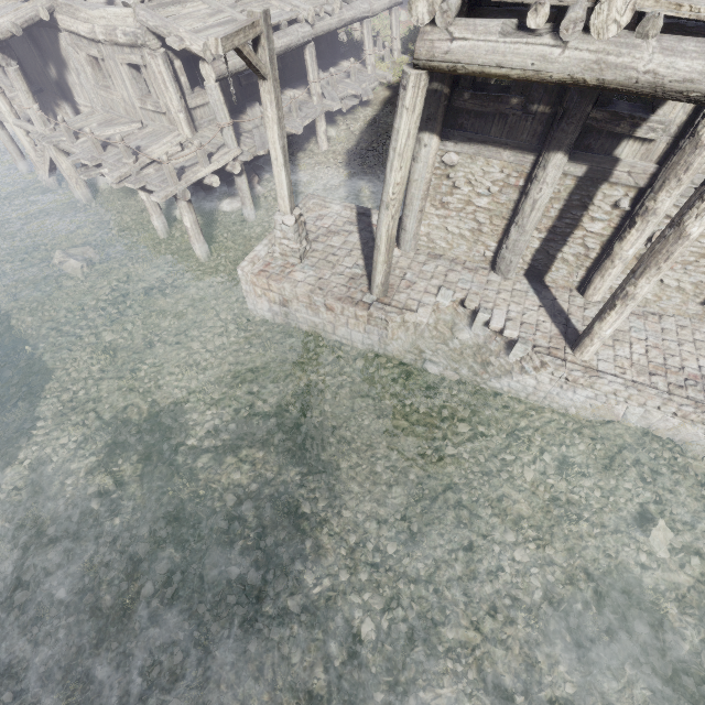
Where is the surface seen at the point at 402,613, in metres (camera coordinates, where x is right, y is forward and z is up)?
(0.84, 5.90, -4.36)

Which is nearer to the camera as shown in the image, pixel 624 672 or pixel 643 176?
pixel 624 672

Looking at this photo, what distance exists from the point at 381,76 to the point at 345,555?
1838 cm

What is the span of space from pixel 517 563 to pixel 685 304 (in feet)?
23.1

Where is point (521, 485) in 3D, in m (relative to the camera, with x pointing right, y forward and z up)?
(3.43, 7.15, -2.69)

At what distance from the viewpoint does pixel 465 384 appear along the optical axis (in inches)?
338

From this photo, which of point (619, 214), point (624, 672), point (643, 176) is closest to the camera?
point (624, 672)

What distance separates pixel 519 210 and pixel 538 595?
7520mm

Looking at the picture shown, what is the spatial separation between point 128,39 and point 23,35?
22.3 ft

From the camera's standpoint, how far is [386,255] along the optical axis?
25.1 feet

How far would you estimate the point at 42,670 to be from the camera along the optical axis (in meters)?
5.54

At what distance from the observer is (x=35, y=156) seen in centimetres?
1398

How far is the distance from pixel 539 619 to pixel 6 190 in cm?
2363

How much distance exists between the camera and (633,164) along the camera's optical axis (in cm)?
660

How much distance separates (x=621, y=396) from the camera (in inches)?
279

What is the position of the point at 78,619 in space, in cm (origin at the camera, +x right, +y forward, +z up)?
(-463, 596, -452)

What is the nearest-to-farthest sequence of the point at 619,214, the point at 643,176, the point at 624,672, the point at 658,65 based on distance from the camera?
the point at 658,65 → the point at 624,672 → the point at 643,176 → the point at 619,214

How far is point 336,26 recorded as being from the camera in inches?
512

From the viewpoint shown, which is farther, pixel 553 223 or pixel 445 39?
pixel 553 223

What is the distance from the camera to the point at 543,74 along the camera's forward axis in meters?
4.58

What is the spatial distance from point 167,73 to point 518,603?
51.9 feet

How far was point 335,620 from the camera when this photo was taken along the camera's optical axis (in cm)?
587
